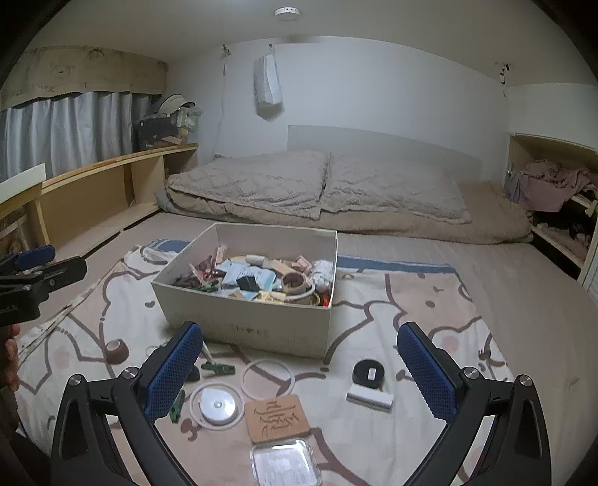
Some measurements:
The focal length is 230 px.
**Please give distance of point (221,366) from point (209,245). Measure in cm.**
Estimated: 31.2cm.

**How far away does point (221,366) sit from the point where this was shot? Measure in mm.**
303mm from the camera.

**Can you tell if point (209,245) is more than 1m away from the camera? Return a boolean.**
False

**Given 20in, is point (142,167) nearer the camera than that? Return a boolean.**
False

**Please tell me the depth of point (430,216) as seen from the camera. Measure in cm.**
It's 82.8cm away.

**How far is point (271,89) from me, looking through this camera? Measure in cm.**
It's 91.6cm away.

